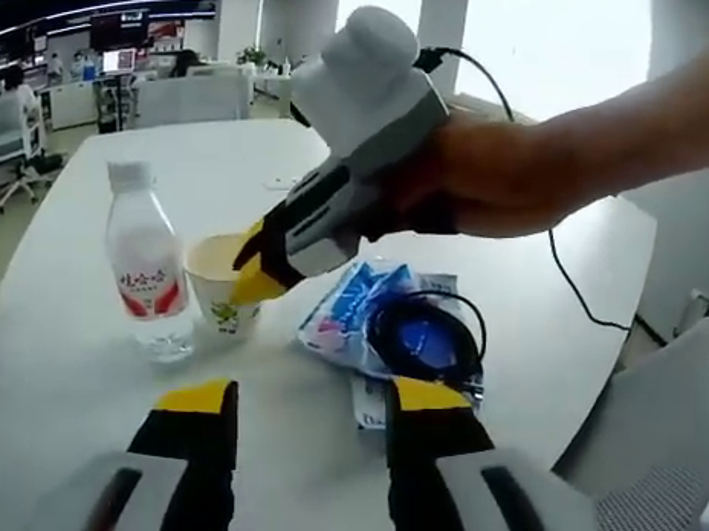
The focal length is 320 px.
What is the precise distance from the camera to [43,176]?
1.825m

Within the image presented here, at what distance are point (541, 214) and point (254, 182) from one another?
0.519 metres

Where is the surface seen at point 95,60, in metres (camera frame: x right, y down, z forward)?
(-3.997, -3.226, 3.032)

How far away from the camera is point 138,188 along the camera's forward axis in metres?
0.156

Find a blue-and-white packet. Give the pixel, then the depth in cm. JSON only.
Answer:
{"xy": [349, 302], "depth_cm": 30.7}

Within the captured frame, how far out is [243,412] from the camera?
219mm

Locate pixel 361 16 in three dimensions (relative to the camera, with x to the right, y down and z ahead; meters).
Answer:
(0.007, -0.112, 0.114)

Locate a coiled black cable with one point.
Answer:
(428, 333)

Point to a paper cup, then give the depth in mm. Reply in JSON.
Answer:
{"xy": [214, 293], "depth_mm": 228}

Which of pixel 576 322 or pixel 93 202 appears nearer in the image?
pixel 576 322

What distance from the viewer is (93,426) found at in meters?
0.163

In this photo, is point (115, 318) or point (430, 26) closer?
point (115, 318)

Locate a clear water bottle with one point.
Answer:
[148, 267]

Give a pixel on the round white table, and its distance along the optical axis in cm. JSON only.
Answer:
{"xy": [119, 395], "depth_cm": 19.3}

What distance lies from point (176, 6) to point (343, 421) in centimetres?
714.5

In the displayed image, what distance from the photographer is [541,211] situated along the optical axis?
0.144 metres

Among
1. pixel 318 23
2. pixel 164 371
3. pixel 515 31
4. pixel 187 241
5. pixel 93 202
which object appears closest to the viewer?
pixel 164 371

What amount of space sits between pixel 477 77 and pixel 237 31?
4373 millimetres

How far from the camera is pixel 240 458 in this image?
0.614ft

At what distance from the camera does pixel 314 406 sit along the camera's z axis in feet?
0.779

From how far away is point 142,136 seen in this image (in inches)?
29.00

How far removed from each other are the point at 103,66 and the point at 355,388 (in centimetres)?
354.6
